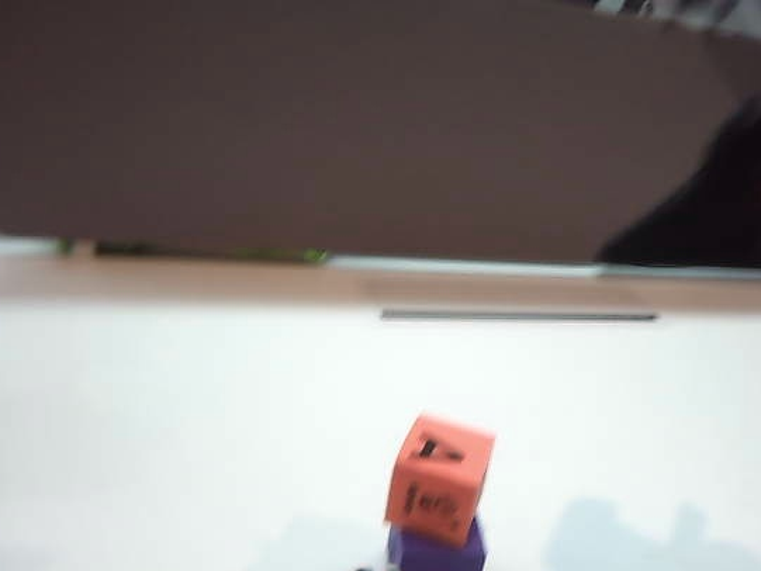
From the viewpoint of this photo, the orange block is 0.368 metres away.
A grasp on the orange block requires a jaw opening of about 0.050 metres.
